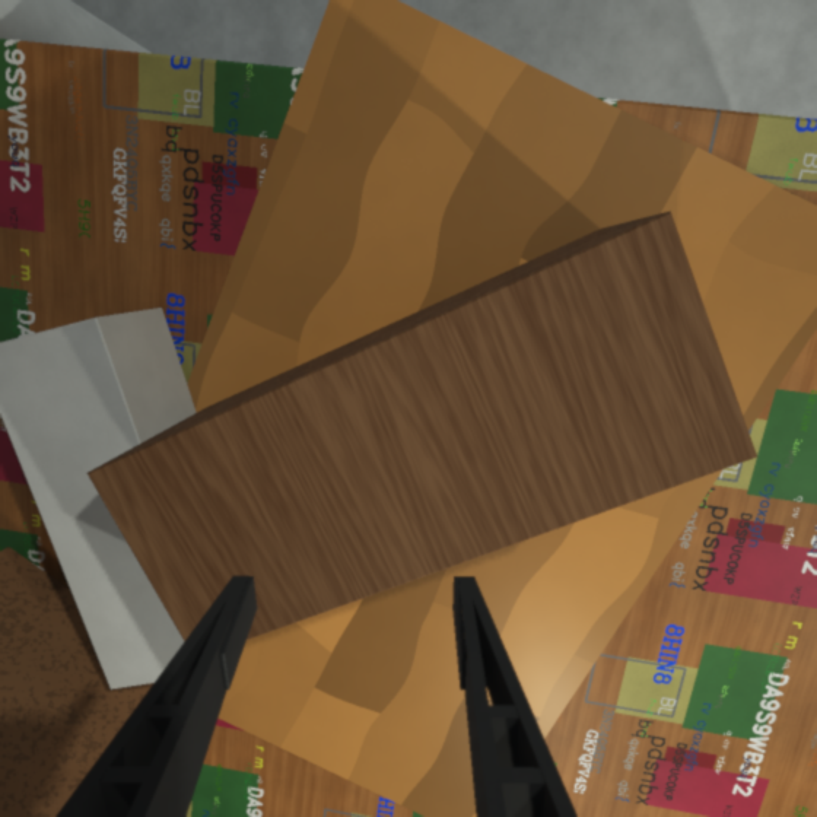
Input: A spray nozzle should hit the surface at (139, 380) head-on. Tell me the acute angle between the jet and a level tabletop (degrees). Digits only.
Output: 0
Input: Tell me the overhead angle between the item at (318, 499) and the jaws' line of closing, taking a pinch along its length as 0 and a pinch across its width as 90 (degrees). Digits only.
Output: 25
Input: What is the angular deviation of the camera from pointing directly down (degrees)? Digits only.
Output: 15
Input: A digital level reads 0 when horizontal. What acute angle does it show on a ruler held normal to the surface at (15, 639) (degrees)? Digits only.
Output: 0
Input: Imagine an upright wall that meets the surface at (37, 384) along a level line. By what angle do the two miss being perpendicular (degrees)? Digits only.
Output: 0
